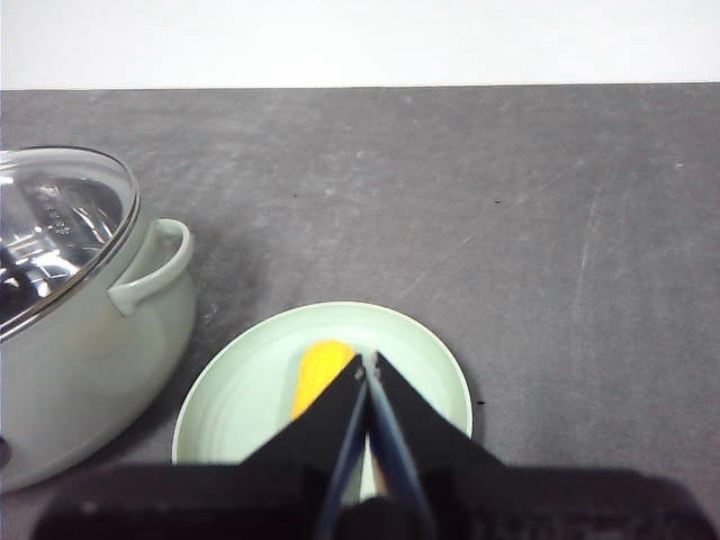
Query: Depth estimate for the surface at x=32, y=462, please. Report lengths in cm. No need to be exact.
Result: About 31 cm
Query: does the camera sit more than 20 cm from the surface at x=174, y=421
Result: Yes
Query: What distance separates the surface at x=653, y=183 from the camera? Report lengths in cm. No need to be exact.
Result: About 53 cm
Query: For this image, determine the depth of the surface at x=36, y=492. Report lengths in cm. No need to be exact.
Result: About 35 cm
